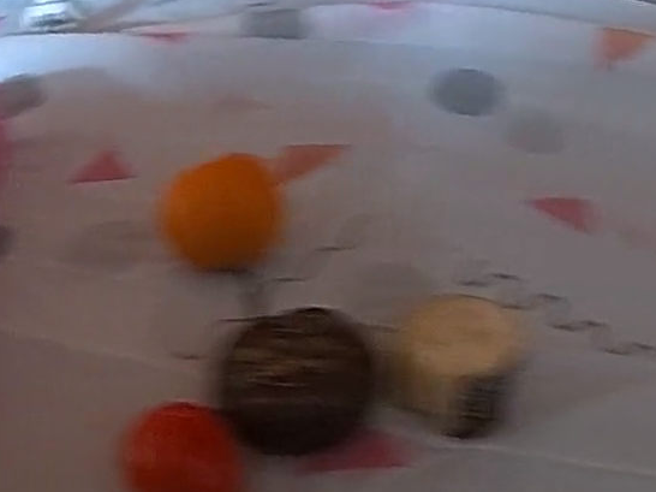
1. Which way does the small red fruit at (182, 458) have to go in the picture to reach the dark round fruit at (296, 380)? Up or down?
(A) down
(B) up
(B) up
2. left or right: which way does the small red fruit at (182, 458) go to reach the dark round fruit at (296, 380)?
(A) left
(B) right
(B) right
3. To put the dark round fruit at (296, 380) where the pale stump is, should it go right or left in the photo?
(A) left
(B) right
(B) right
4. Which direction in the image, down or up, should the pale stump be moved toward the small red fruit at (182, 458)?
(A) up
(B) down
(B) down
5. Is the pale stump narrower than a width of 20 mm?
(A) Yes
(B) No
(B) No
